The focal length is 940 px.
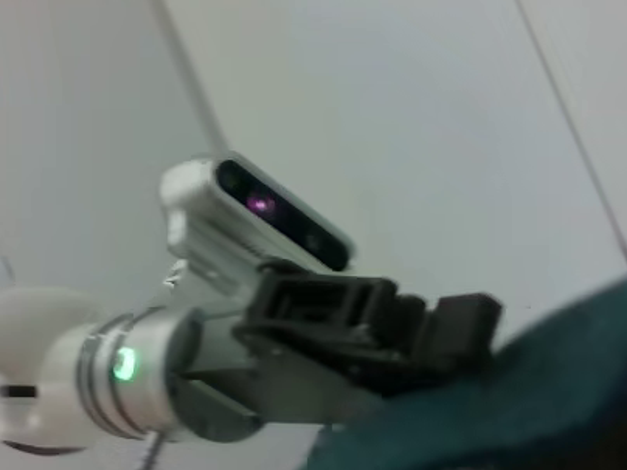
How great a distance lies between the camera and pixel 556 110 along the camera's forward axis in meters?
0.680

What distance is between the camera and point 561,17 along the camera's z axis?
25.30 inches

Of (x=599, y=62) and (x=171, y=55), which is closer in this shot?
(x=599, y=62)

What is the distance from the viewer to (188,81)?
4.190 ft

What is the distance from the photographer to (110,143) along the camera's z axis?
4.164ft

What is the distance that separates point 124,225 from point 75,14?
282 mm

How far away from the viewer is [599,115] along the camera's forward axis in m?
0.646

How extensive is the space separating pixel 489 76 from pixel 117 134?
0.674 meters

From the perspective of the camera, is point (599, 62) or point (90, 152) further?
point (90, 152)

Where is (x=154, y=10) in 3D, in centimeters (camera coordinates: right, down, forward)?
(-21.2, -29.8, 126.8)

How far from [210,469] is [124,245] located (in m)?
0.340

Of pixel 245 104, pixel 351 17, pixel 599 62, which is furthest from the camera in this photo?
pixel 245 104

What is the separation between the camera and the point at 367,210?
97.9 centimetres

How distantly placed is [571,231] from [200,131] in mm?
692

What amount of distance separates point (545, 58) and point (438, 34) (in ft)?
0.382

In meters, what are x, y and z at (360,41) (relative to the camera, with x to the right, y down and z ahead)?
(0.042, -0.174, 0.859)

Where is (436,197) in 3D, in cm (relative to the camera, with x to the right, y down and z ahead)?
(11.1, -3.3, 85.5)

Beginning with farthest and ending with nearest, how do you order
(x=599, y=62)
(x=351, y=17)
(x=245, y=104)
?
(x=245, y=104) → (x=351, y=17) → (x=599, y=62)

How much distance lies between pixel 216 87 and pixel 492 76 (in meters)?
0.537

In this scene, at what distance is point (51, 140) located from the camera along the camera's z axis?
4.102ft

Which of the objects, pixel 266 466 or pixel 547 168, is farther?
pixel 266 466

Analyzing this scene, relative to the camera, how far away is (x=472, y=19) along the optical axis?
0.719m

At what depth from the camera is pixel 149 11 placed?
1.271m
